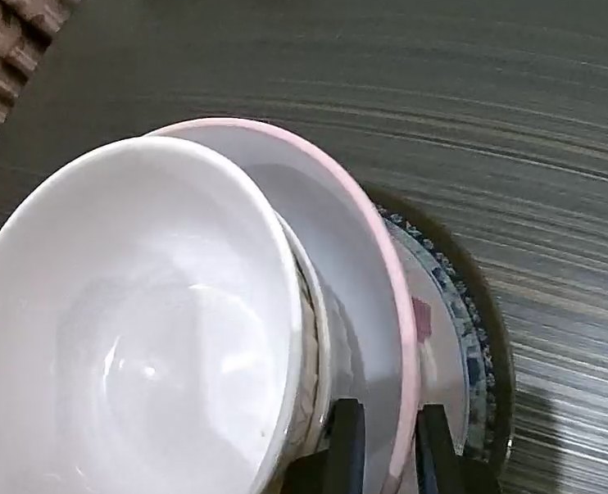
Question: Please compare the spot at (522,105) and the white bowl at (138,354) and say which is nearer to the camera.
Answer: The white bowl at (138,354), it seems.

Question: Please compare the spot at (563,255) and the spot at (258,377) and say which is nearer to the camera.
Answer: The spot at (258,377), it seems.

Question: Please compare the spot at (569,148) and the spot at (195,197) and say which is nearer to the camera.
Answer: The spot at (195,197), it seems.

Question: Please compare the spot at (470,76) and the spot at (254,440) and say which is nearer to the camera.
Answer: The spot at (254,440), it seems.

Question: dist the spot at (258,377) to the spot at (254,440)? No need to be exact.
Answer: Approximately 2 cm.

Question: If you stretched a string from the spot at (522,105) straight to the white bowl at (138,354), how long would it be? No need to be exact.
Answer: roughly 21 cm

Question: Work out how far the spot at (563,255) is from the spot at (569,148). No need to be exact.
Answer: approx 6 cm

